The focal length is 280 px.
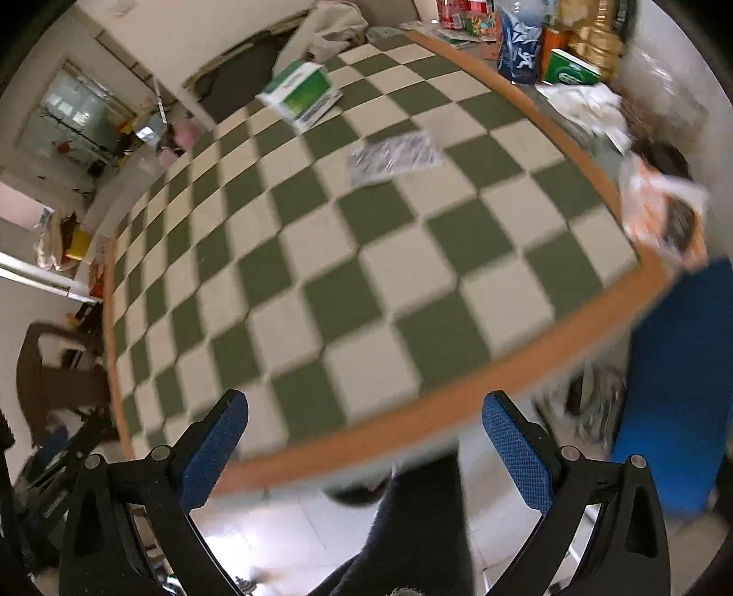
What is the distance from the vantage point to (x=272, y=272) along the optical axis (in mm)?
327

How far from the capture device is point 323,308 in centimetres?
29.9

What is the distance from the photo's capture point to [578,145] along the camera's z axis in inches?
9.72

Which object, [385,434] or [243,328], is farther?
[243,328]

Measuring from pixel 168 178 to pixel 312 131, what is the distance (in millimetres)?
375

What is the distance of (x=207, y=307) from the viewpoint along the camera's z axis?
13.65 inches

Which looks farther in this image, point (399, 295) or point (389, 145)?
point (389, 145)

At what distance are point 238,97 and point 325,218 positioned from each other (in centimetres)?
106.1

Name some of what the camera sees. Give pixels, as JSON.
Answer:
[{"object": "blue panel", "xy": [677, 393]}, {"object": "orange-and-white packet", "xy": [663, 209]}]

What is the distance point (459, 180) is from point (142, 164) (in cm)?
339.8

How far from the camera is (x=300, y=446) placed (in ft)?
0.902

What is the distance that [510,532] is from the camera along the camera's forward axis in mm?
740

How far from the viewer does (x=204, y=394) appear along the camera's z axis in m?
0.322

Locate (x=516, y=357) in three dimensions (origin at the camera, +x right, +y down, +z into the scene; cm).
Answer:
(14.3, 4.2, 23.7)

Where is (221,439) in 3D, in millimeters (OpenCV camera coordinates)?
(-52, 45, 85)

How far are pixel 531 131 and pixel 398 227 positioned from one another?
0.800ft

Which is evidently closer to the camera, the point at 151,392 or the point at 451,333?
the point at 451,333

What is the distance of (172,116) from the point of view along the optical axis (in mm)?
1959
